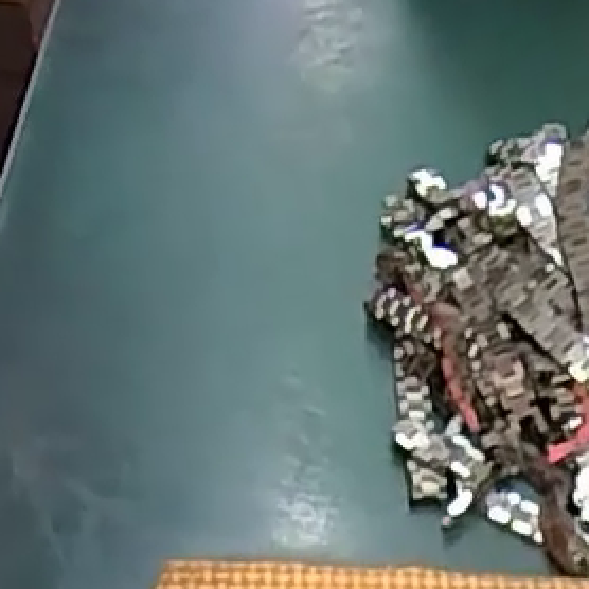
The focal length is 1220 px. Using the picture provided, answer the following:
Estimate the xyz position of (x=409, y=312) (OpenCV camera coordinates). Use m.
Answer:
(0.037, 0.006, 0.390)

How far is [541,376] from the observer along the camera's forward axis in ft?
1.21

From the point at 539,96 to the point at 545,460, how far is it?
185 mm

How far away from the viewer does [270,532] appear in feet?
1.17

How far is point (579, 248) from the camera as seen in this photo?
378 mm

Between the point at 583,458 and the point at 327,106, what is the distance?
0.18 metres

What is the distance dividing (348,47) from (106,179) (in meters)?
0.12

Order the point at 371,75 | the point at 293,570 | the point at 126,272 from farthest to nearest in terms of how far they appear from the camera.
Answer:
1. the point at 371,75
2. the point at 126,272
3. the point at 293,570

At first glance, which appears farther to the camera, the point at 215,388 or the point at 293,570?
the point at 215,388

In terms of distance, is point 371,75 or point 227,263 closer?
point 227,263

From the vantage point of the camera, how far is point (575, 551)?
0.35 meters

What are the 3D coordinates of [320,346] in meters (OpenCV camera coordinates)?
(0.009, 0.017, 0.399)

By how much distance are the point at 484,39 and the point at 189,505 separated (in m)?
0.26

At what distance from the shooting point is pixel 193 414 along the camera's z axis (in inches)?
15.08

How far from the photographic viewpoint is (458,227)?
40.2 cm

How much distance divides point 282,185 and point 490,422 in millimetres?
120

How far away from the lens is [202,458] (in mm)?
373

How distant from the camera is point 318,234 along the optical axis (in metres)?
0.42

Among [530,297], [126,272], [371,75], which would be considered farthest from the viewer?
[371,75]

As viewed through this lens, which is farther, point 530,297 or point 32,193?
point 32,193

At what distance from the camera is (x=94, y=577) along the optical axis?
34.5 centimetres

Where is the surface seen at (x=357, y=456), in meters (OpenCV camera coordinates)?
(0.019, 0.049, 0.373)
